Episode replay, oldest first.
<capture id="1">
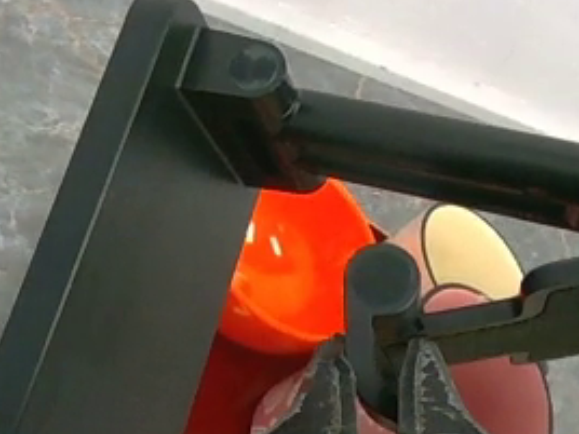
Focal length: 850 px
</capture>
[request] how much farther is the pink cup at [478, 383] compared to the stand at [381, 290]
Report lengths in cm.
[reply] Just about 20.9 centimeters.
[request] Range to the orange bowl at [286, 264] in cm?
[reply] The depth is 43.7 centimeters.
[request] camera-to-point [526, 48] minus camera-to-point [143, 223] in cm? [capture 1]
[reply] Approximately 56.2 centimeters.
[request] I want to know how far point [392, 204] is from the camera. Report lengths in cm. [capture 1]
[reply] Its depth is about 58.3 centimeters.
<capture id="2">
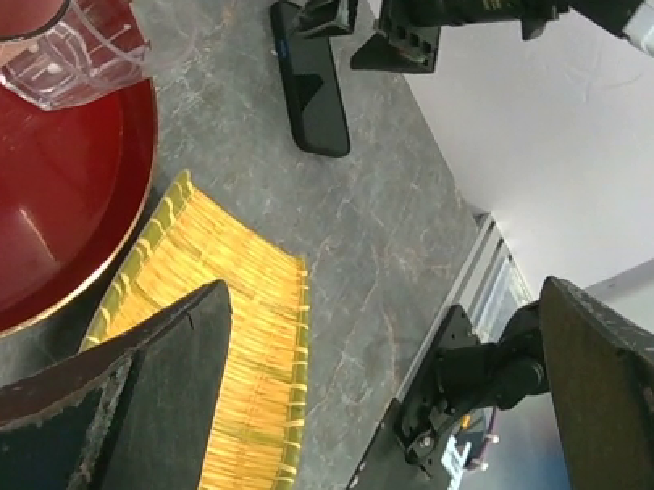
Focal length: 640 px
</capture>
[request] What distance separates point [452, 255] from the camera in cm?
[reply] Estimated at 76.4 centimeters.
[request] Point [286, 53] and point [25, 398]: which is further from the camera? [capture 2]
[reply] The farther one is point [286, 53].
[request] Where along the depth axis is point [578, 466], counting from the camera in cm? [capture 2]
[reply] 11.5 centimeters from the camera.
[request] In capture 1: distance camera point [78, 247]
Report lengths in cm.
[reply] About 14.2 centimeters.
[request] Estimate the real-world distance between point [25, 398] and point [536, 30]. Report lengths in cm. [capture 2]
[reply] It comes to 46.8 centimeters.
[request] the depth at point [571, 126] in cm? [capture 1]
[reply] 85.2 centimeters from the camera.
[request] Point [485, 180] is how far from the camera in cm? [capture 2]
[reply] Depth: 85.2 centimeters.
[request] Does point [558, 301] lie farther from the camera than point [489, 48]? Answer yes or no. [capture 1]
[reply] no
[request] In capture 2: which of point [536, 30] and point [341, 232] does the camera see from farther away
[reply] I'd go with point [341, 232].
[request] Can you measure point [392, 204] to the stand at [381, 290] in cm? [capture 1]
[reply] That's roughly 42.5 centimeters.
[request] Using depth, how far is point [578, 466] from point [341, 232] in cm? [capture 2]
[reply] Just about 48.4 centimeters.
